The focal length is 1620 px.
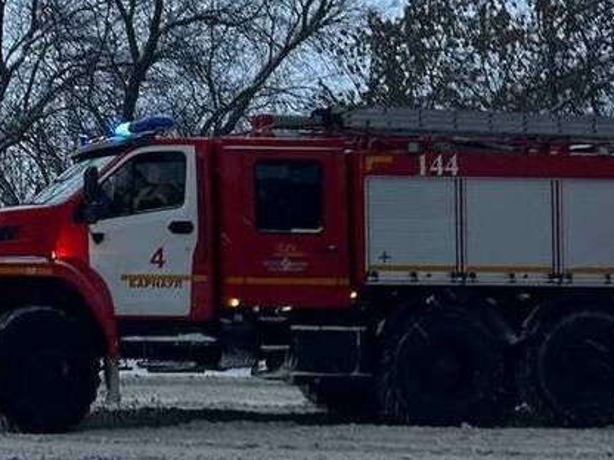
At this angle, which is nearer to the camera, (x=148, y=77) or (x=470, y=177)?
(x=470, y=177)

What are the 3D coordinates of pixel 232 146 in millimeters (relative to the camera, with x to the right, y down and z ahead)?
(-691, -772, 15046)

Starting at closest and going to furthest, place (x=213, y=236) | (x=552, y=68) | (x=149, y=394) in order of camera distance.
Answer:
(x=213, y=236) → (x=149, y=394) → (x=552, y=68)

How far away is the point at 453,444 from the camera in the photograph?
13.5 m

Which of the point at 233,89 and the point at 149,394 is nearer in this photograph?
the point at 149,394

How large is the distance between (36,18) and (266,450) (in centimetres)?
2025

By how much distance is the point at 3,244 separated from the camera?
1440 centimetres

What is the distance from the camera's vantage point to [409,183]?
50.4ft

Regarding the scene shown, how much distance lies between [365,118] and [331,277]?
155 cm

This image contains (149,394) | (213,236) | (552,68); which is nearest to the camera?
(213,236)

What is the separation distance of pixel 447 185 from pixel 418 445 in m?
3.04

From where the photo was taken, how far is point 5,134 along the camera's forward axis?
31417 millimetres

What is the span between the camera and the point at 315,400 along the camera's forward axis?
17546 mm

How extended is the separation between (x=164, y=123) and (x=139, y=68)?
54.0 feet

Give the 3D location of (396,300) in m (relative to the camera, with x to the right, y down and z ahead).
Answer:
(0.85, 0.67, 15.53)

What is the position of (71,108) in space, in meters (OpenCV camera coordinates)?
(-4.53, -2.34, 31.25)

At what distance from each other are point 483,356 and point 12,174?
18.0 m

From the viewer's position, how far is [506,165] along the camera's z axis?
15.6 meters

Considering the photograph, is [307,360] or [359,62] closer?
[307,360]

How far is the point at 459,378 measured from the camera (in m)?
15.4

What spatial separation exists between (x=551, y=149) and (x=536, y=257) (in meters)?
1.12

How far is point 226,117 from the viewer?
31.6m

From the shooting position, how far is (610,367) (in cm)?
1556
